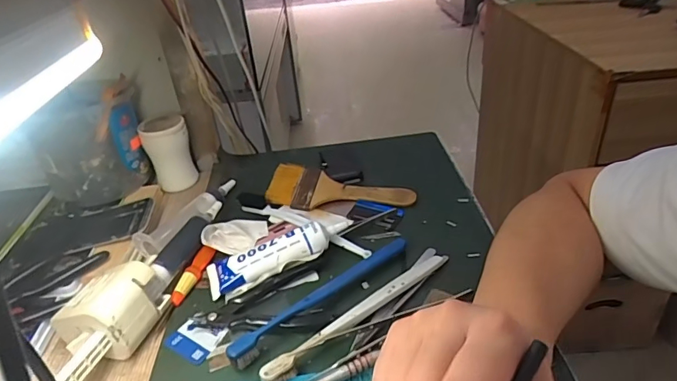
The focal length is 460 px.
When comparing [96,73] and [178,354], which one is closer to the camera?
[178,354]

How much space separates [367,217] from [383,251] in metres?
0.061

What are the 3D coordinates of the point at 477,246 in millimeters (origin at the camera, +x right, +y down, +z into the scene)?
(130, 52, 434)

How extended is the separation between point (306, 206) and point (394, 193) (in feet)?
0.321

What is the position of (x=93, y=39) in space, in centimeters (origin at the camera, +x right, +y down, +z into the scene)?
(-16.3, -10.0, 30.7)

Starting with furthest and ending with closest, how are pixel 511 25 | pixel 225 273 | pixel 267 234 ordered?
1. pixel 511 25
2. pixel 267 234
3. pixel 225 273

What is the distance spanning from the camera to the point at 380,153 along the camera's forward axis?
59.6 cm

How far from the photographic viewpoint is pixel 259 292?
1.349 feet

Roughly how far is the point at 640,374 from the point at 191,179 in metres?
1.202

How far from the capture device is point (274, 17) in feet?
6.624

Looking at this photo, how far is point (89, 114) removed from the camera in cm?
48.3

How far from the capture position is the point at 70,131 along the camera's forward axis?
1.598 ft

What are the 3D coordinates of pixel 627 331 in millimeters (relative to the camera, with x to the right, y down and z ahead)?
(733, 357, 1173)

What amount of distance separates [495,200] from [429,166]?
60.5 centimetres

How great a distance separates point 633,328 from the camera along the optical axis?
116.7 centimetres

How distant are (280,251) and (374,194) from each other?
139mm

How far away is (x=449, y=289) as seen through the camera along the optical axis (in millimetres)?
391

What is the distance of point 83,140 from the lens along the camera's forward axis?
1.626 feet

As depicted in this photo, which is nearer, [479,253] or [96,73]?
[479,253]

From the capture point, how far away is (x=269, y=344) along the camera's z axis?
370 mm

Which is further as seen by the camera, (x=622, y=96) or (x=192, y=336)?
(x=622, y=96)

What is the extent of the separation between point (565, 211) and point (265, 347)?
263 mm

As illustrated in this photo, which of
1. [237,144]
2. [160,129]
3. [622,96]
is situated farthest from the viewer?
[622,96]
